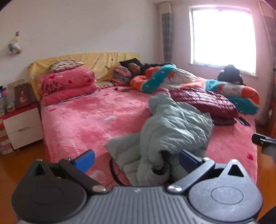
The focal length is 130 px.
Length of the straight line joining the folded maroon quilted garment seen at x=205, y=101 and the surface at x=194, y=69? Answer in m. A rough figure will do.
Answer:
About 2.07 m.
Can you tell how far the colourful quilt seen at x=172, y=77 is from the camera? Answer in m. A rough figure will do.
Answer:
I'd estimate 1.20 m.
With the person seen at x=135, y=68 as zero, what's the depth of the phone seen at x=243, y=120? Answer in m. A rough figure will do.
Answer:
Depth difference is -1.13 m.
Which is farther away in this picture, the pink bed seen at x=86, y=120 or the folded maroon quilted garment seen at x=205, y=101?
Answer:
The pink bed is farther.
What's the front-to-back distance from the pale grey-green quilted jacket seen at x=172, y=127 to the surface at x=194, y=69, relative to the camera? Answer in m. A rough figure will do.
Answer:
Just about 1.96 m.
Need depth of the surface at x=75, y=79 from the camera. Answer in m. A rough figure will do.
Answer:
Estimated at 1.14 m.
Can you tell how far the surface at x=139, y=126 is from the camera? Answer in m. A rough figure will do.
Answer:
Looks like 0.64 m.
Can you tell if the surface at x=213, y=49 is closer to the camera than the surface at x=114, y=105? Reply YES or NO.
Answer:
NO.
